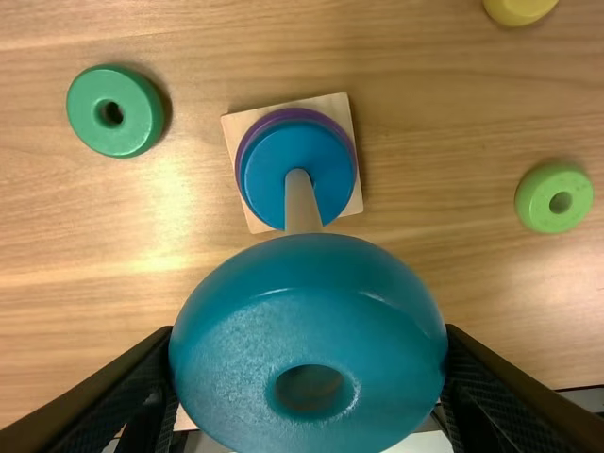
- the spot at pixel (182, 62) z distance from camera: 24.0 cm
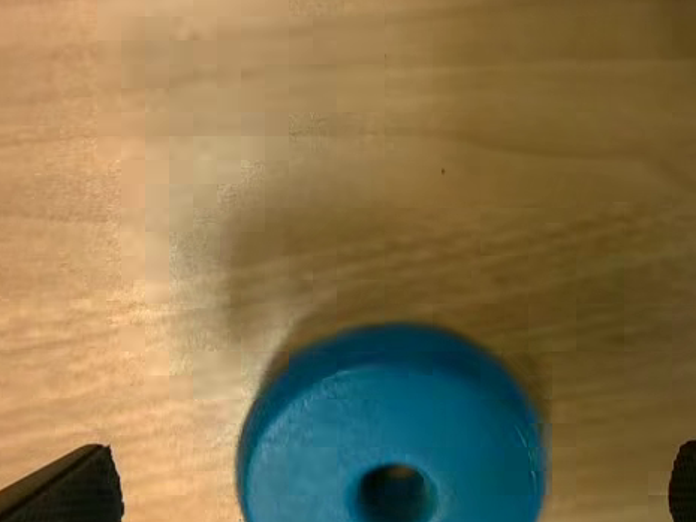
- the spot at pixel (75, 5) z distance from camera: 11.5 cm
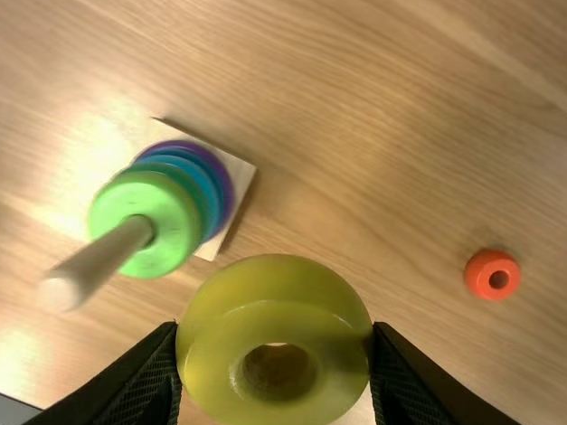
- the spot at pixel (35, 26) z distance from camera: 24.6 cm
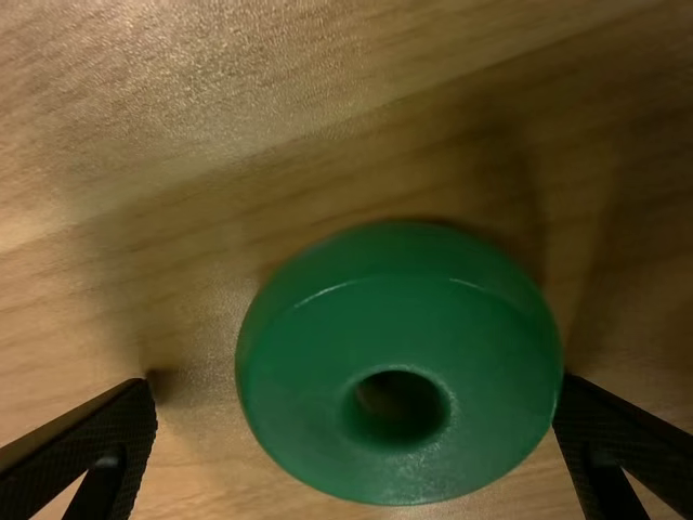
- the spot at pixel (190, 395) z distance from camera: 9.7 cm
